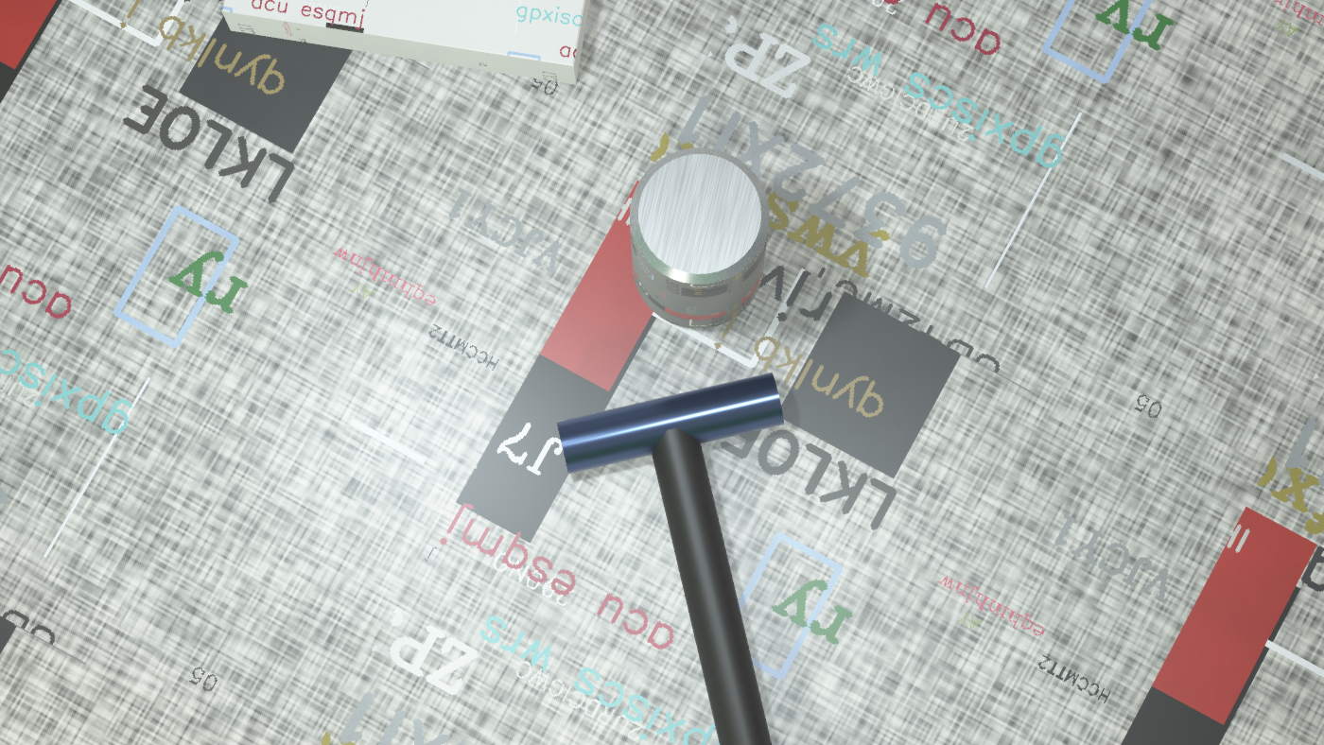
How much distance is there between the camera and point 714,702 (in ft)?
5.561

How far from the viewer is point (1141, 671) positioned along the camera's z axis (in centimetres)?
171.7

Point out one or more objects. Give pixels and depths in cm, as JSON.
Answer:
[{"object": "hammer", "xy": [693, 521], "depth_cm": 170.5}]

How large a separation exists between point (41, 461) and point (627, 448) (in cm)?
29.5

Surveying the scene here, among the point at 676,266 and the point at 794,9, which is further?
the point at 794,9

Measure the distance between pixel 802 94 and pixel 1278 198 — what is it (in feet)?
0.809

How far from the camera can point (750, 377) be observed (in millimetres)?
1726

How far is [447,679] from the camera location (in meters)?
1.717

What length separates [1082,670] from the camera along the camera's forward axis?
1717mm

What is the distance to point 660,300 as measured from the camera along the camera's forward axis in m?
1.699

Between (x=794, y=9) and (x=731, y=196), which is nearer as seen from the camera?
(x=731, y=196)

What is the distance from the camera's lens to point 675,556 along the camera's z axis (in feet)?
5.622

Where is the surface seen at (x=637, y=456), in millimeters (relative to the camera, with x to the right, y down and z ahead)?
(-12, 41, 1720)

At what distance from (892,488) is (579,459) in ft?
0.518

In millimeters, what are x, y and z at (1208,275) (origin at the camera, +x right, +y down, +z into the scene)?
(276, -49, 1751)

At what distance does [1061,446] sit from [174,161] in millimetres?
471

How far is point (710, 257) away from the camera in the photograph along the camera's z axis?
1.629m
